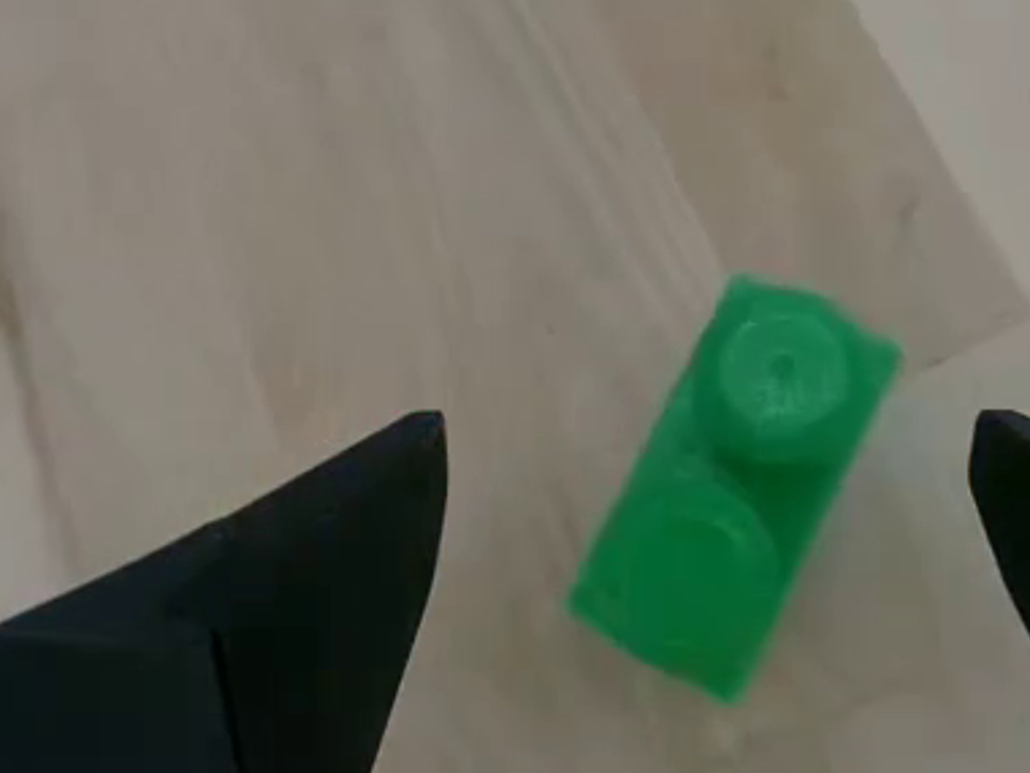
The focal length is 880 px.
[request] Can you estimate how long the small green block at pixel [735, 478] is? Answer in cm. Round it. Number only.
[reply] 6
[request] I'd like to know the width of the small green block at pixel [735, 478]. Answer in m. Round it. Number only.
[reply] 0.03
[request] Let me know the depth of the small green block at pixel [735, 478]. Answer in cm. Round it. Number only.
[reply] 13
